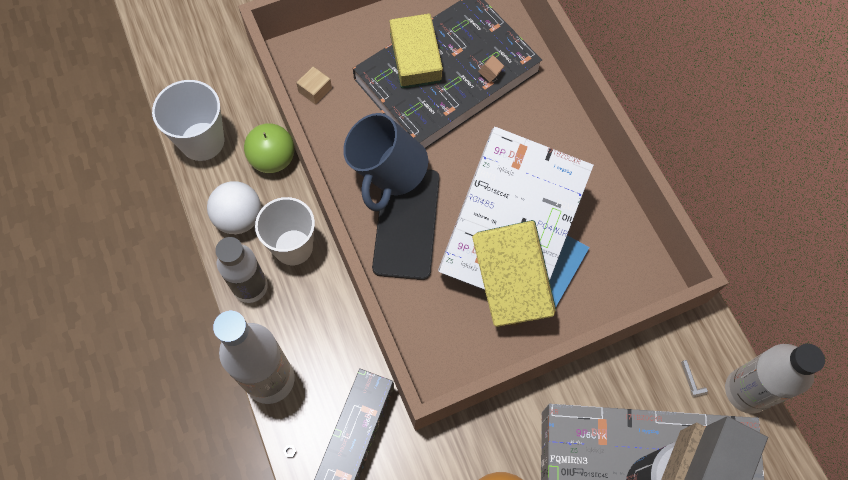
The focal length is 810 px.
Q1. Distance of the book near column 461, row 78 from the lens?
A1. 110.0 centimeters

Q2. whether pixel column 801, row 402 is farther from the viewer than the sponge near column 514, row 273
A2. yes

Q3. How far does the book near column 461, row 78 sit from the sponge near column 514, row 273?
A3. 30.7 centimeters

Q4. how far between pixel column 263, row 128 and pixel column 572, row 97
A4. 42.4 centimeters

Q5. From the bottle near column 240, row 270, how far is pixel column 735, row 397?
A5. 59.5 centimeters

